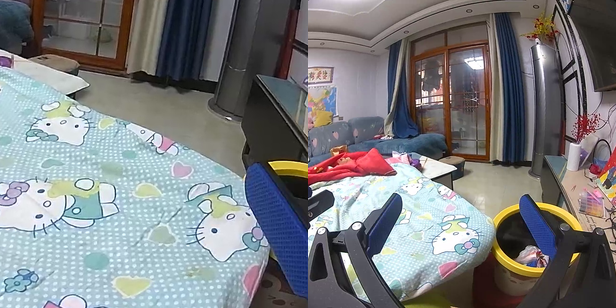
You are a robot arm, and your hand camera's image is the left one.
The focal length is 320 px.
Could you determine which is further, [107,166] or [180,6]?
[180,6]

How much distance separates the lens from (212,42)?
2215 mm

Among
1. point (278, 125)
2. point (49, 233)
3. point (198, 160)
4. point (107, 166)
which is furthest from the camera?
point (278, 125)

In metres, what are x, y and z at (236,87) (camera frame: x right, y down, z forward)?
(0.533, -0.408, 1.959)

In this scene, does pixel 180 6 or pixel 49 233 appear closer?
pixel 49 233

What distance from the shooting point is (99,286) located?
0.239 m

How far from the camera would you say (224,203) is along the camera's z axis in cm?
36.1

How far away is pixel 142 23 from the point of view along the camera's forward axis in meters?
2.088

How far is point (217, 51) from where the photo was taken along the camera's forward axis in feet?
7.374

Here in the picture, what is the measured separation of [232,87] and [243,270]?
6.016ft

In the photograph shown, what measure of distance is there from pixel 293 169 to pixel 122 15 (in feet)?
6.957

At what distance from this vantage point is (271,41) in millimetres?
1849

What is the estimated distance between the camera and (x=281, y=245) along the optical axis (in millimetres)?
93

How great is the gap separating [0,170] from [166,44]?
76.62 inches

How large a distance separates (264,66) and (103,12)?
1356 mm

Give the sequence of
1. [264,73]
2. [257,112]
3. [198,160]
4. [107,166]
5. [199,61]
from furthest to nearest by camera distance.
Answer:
1. [199,61]
2. [264,73]
3. [257,112]
4. [198,160]
5. [107,166]

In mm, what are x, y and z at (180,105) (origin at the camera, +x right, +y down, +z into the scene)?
(176, -320, 2113)

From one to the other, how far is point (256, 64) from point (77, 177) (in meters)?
1.805

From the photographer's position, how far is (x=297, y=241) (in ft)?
0.274

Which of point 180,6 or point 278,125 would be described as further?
point 180,6

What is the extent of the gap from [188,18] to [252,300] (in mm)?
2028

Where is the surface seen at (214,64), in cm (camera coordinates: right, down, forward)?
(46.2, -65.5, 229.7)

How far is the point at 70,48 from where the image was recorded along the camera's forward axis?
8.362 feet
